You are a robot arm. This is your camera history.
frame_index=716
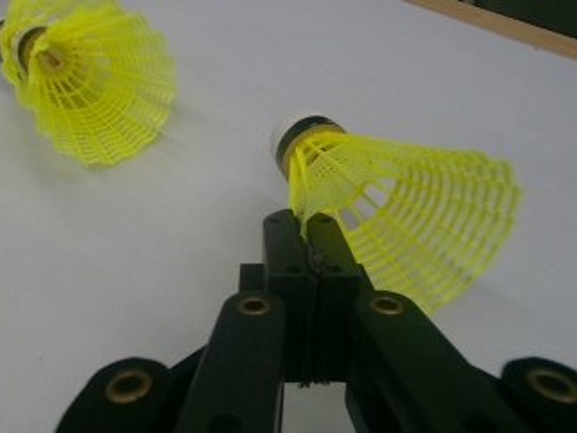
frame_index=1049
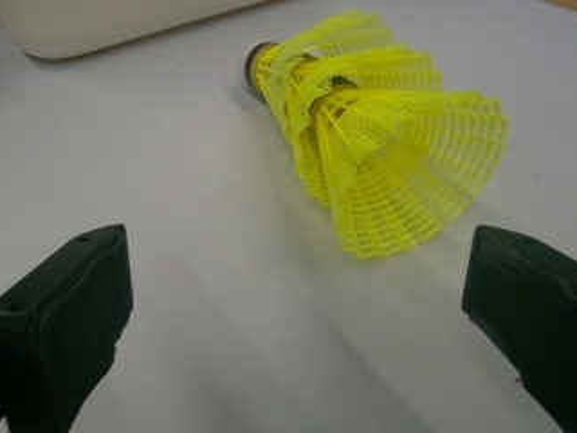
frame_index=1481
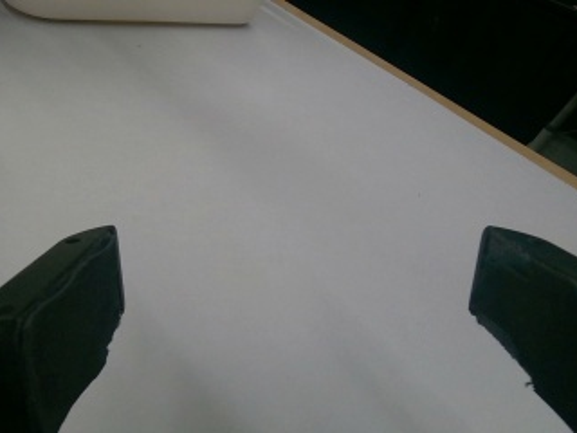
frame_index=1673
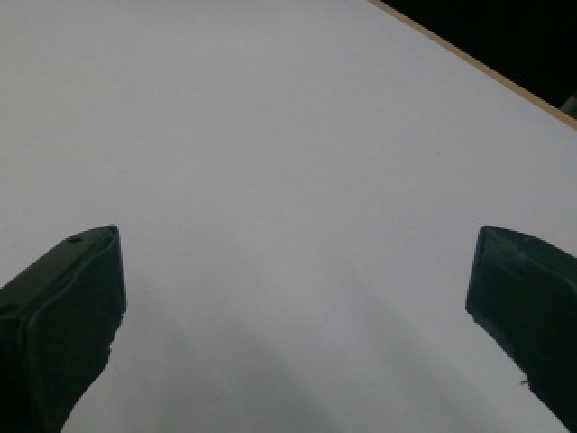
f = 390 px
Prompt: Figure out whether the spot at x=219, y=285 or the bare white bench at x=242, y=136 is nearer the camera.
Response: spot at x=219, y=285

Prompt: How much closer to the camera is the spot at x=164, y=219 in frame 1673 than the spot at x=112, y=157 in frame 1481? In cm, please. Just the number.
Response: 5.1

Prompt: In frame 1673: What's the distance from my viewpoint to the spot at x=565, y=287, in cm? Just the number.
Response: 7.0

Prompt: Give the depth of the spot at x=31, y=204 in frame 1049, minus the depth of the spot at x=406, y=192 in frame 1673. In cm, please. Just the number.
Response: -5.6

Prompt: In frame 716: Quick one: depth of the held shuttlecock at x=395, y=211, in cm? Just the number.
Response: 15.9

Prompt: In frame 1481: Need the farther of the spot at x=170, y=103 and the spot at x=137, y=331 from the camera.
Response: spot at x=170, y=103

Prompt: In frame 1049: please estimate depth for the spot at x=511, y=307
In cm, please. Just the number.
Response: 8.3

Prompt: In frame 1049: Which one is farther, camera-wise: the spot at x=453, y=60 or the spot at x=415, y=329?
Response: spot at x=453, y=60

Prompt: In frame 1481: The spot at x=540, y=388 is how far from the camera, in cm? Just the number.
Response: 7.6

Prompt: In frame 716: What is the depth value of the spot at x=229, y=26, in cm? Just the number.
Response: 26.7

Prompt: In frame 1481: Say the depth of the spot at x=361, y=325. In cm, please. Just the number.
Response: 17.7

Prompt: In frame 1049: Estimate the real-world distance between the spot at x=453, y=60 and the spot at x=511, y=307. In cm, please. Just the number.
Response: 21.2

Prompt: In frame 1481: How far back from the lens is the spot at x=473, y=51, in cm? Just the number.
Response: 143.1

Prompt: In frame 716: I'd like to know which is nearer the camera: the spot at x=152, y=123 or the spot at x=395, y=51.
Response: spot at x=152, y=123

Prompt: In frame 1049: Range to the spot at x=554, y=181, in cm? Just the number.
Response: 18.5

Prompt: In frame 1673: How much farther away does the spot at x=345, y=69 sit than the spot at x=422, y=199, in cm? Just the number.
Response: 8.1

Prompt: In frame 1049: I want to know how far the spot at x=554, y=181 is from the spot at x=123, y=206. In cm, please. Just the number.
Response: 19.2

